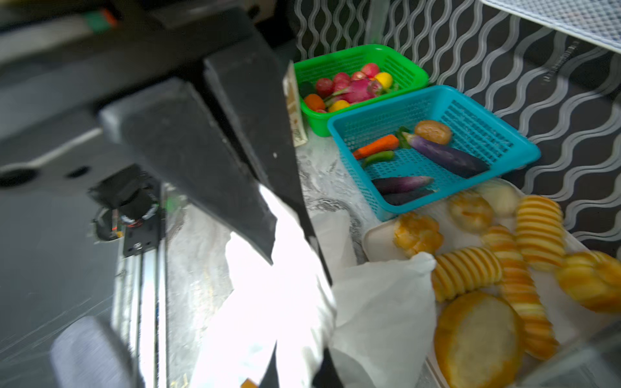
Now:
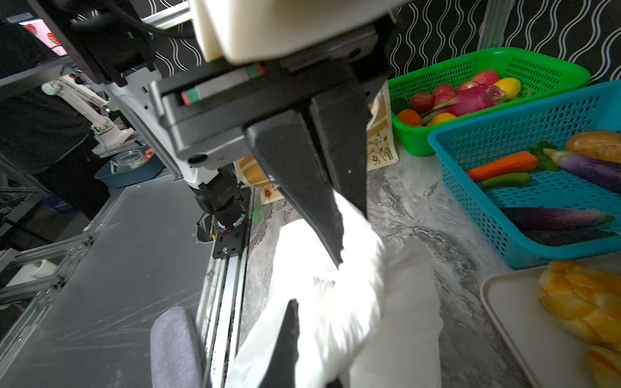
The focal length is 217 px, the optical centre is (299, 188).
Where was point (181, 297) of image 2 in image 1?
[87, 306]
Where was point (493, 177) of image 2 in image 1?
[373, 155]
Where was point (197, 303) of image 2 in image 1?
[111, 307]
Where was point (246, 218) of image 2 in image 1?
[159, 207]
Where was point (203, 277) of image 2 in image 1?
[114, 279]
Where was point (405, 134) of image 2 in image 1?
[311, 118]
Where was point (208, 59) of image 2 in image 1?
moved
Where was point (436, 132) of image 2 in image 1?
[333, 119]
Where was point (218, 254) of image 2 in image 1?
[129, 251]
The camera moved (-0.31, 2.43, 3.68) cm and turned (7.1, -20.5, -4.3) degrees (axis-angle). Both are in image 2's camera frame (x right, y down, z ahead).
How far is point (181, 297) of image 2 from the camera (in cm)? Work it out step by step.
In image 1: (87, 306)
Lens distortion: small, but non-square pixels can throw off triangulation
Estimated depth ≈ 44.2 cm
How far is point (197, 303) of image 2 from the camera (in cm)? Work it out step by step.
In image 1: (111, 307)
Lens distortion: small, but non-square pixels can throw off triangulation
Estimated depth ≈ 42.5 cm
